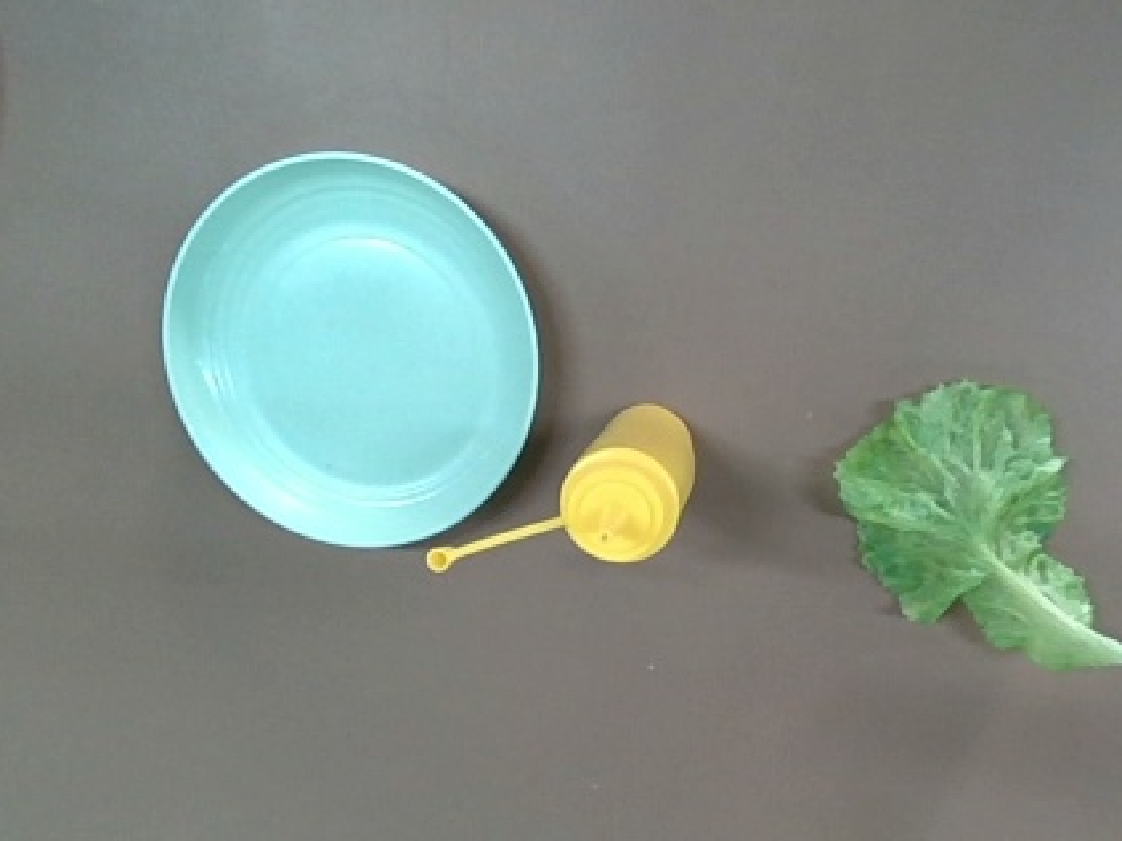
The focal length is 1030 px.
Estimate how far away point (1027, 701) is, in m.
0.563
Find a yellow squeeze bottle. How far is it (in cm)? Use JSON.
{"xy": [627, 486], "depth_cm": 40.0}
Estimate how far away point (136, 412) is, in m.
0.567
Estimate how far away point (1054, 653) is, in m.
0.522
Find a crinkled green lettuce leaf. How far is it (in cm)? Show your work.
Location: (966, 513)
Endpoints: (922, 393), (1011, 648)
Span in pixels = √((1011 - 922)² + (648 - 393)²) = 270 px
Actual span ≈ 14.1 cm
Depth = focal length × actual span / span in pixels = 1030 × 14.1 / 270 = 53.8 cm
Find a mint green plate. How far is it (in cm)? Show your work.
Location: (351, 348)
Endpoints: (351, 155), (351, 545)
Span in pixels = 545 - 155 = 390 px
Actual span ≈ 19.7 cm
Depth = focal length × actual span / span in pixels = 1030 × 19.7 / 390 = 52.0 cm
